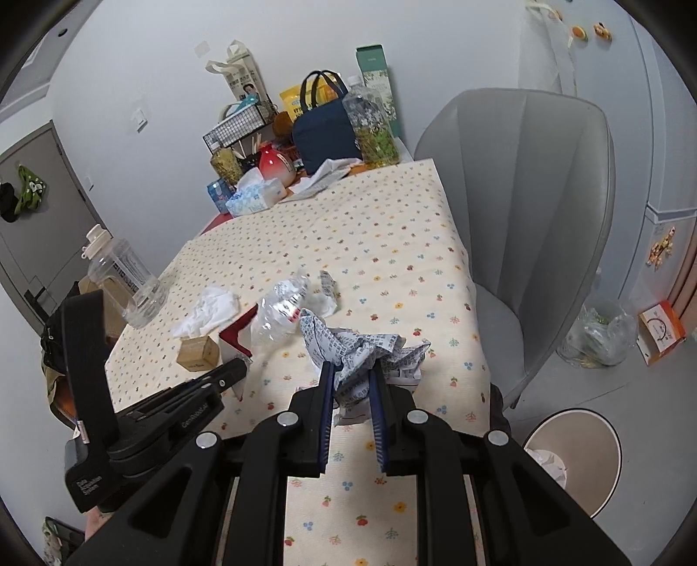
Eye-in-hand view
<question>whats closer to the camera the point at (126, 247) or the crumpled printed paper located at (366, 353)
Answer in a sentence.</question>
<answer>That would be the crumpled printed paper located at (366, 353).</answer>
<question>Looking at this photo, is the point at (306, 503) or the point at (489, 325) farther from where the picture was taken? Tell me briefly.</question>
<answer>Farther: the point at (489, 325)</answer>
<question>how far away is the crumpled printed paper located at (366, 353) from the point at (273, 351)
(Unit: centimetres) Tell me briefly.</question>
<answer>Roughly 17.0 cm.</answer>
